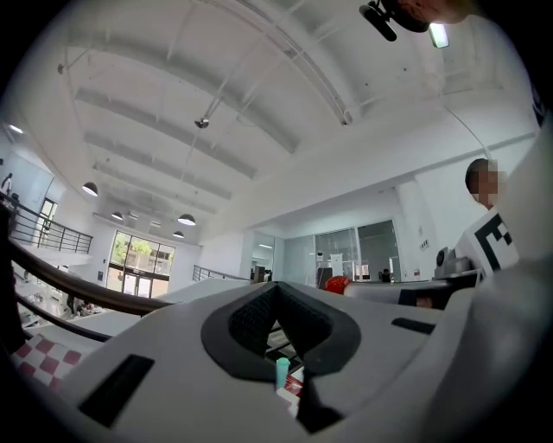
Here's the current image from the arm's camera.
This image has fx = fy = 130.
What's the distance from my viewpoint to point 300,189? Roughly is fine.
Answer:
217 cm
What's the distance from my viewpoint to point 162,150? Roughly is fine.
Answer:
271 cm
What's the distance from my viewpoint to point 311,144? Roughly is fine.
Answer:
231 cm
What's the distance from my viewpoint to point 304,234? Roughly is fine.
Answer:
407 cm
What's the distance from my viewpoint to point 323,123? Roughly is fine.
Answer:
206 cm
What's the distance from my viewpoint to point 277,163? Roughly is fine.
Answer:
303 cm
